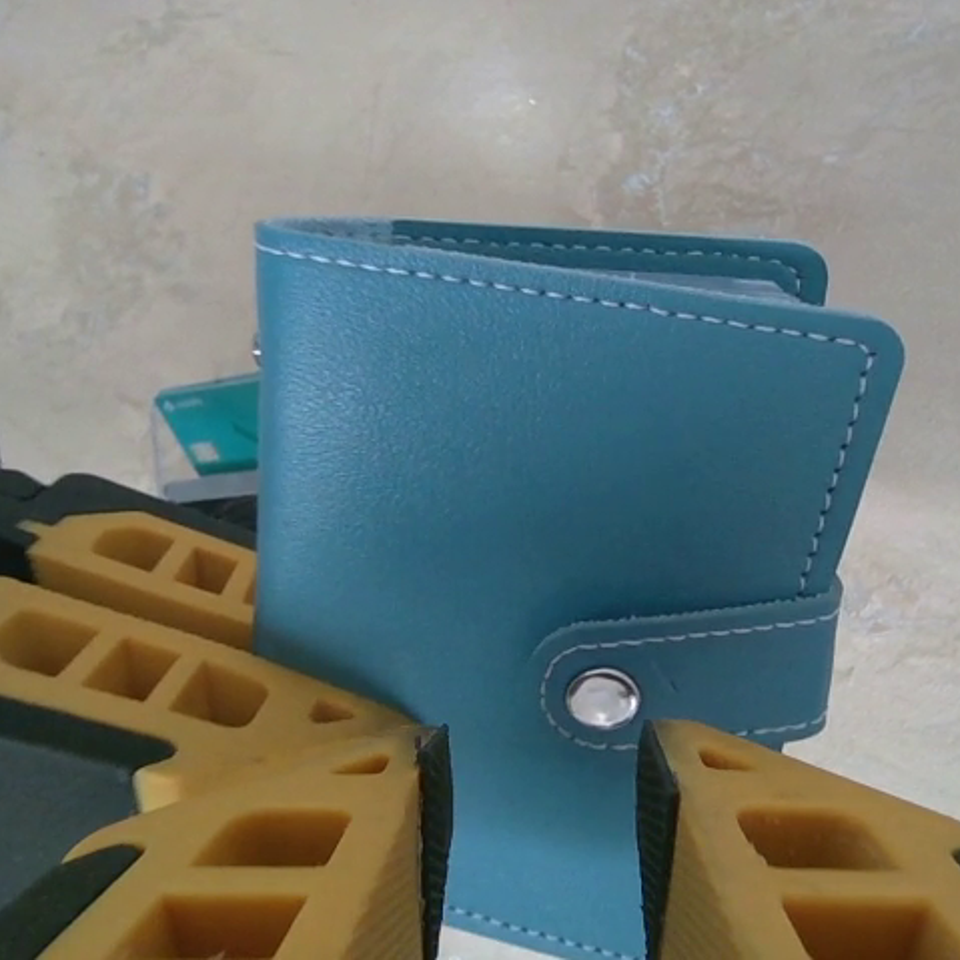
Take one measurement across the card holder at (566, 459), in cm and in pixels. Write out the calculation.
True span: about 7.6 cm
Edge pixels: (258, 576), (837, 607)
Span in pixels = sqrt((837 - 258)^2 + (607 - 576)^2) = 580 px
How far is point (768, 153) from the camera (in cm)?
29.6
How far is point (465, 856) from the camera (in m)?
0.12
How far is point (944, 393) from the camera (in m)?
0.26
